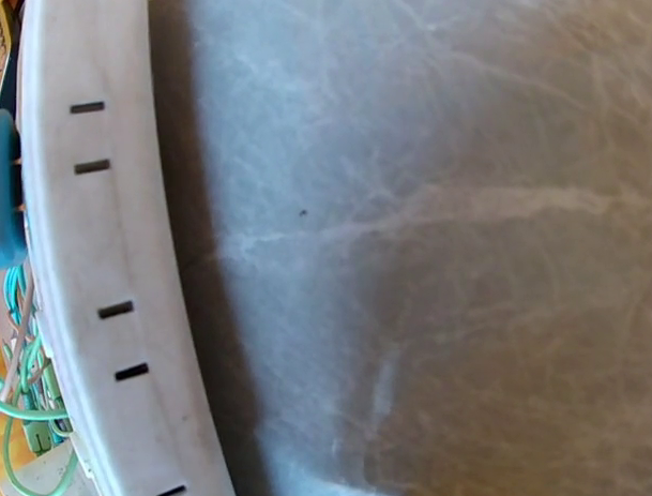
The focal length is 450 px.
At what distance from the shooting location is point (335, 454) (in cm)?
9.2

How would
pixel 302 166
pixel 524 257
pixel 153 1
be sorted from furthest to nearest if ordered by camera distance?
pixel 153 1
pixel 302 166
pixel 524 257

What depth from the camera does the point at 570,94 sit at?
0.05 m

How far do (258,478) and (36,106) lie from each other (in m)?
0.11

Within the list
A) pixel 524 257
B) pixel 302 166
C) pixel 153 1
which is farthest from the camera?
pixel 153 1

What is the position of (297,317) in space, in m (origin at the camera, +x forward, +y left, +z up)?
(0.092, 0.006, -0.014)

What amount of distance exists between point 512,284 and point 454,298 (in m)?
0.01

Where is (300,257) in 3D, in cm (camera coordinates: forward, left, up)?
(8.9, 0.5, -0.2)

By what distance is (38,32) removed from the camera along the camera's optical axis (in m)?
0.07

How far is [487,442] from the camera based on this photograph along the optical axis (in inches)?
2.68

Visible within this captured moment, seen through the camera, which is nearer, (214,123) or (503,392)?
(503,392)

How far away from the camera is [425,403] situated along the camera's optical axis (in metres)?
0.07

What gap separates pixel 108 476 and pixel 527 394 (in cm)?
8.3

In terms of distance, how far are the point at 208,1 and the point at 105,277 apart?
0.07 m

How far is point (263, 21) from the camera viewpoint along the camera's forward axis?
85 mm

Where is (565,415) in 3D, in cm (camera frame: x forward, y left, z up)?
(5.9, -3.7, -2.5)

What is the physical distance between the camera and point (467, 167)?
2.55 inches

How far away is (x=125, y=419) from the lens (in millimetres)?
81

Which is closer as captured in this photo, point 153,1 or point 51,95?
point 51,95

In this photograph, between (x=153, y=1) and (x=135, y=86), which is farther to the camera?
(x=153, y=1)

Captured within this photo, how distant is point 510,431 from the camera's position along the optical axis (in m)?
0.07

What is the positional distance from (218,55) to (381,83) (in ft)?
0.15
